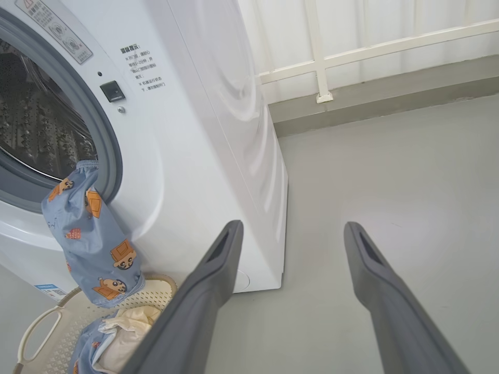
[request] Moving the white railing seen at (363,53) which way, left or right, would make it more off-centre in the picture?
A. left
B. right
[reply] B
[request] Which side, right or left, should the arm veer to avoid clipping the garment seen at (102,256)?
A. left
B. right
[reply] B
